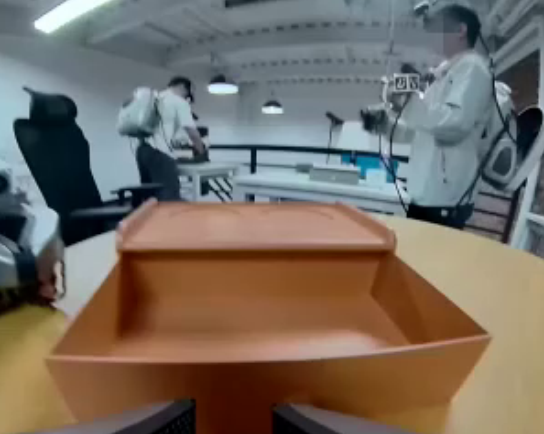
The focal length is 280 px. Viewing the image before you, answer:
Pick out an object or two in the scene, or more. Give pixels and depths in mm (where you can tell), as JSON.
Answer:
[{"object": "lid", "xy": [250, 229], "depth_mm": 249}, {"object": "tray", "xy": [268, 343]}]

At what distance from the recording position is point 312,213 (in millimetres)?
312

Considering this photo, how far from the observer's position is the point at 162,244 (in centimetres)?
21.0

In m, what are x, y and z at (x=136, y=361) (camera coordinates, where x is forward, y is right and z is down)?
(0.094, -0.055, 0.058)

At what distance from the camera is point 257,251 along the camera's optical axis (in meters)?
0.229

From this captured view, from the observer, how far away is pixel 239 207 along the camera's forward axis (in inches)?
12.49

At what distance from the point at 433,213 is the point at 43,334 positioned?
117.6 centimetres

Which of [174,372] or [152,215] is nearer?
[174,372]

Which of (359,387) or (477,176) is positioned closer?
(359,387)

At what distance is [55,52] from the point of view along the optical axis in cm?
307.5

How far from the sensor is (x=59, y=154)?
1.082 meters

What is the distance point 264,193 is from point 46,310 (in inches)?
43.65

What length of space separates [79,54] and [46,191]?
3.926 metres

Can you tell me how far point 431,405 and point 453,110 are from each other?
1.003m

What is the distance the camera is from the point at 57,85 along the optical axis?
319.5cm

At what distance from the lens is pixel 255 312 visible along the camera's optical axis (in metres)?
0.226

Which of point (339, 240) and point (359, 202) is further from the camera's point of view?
point (359, 202)

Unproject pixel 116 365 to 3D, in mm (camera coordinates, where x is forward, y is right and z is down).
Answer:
(93, -65, 60)
